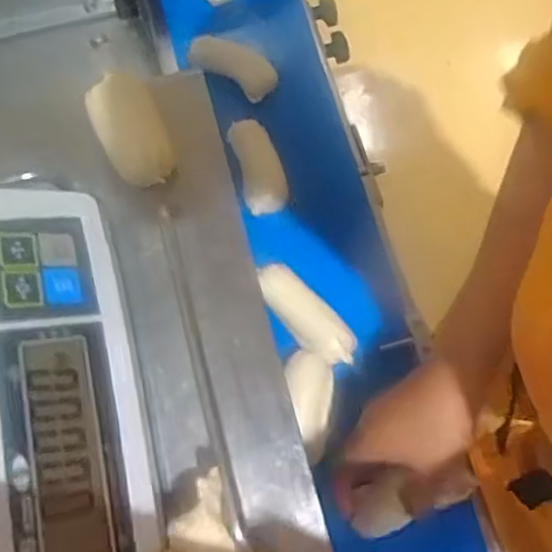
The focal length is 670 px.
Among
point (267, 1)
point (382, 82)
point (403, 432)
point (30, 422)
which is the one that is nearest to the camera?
point (30, 422)

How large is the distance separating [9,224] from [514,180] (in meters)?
0.31

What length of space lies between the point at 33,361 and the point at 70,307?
3.5 centimetres

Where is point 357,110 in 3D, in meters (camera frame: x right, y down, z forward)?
(0.187, -0.378, 1.495)

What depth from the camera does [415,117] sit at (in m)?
1.55

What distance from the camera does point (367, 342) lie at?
60.3cm

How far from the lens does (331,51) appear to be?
76.8 centimetres

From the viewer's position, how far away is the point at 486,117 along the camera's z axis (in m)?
1.56

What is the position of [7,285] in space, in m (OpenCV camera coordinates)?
(-0.144, 0.004, 0.375)

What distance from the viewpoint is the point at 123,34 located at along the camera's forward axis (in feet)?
2.47

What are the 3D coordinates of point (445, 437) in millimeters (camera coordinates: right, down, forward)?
(112, 104, 453)

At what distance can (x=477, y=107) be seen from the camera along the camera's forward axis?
1.54 meters

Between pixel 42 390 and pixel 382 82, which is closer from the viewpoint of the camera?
pixel 42 390

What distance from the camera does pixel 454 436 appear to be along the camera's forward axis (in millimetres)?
451

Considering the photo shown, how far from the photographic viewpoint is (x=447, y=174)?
1626 millimetres

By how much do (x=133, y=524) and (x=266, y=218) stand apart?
1.071 ft

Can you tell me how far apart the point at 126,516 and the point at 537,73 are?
34.2cm

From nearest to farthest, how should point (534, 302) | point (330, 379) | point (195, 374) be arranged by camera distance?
point (534, 302) → point (195, 374) → point (330, 379)

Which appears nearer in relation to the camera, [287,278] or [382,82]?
[287,278]

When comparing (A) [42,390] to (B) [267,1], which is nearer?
(A) [42,390]

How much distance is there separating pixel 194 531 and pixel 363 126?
4.106ft

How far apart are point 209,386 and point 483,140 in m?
1.34

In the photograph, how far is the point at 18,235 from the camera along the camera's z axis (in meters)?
0.38
